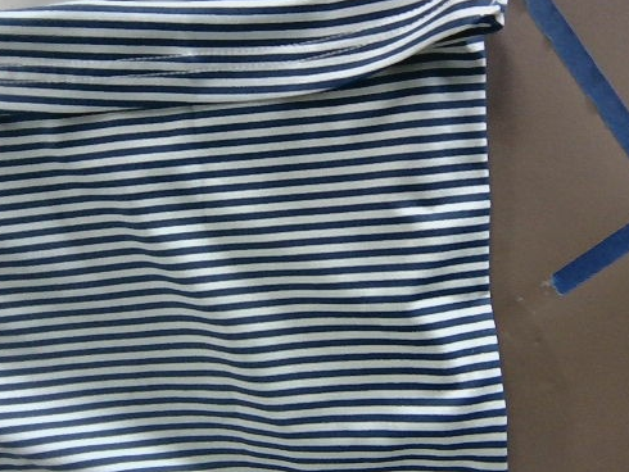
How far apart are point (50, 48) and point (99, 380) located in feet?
0.474

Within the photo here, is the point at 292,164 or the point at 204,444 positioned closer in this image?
the point at 292,164

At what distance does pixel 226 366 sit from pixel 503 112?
0.159 meters

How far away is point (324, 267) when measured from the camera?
252mm

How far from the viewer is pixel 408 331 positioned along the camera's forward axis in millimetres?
251

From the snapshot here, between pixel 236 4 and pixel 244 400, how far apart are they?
6.54 inches

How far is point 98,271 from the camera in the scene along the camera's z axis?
26.3 centimetres

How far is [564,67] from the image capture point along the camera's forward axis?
0.234m

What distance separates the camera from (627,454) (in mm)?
254

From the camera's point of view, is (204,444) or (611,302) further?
(204,444)

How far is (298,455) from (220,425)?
3.7cm

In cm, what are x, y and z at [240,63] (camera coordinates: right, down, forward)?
(-3.0, -7.0, 23.7)

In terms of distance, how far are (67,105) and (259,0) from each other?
0.301ft

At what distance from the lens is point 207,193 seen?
25.3cm

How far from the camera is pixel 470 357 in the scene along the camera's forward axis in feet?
0.816

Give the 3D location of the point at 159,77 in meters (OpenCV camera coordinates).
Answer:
(-0.063, -0.065, 0.242)

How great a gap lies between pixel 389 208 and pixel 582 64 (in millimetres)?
97

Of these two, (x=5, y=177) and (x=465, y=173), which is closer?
(x=465, y=173)

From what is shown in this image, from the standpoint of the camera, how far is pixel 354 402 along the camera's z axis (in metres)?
0.256

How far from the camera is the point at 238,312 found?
25.8cm

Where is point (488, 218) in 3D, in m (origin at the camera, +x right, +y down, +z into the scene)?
(0.072, -0.007, 0.242)
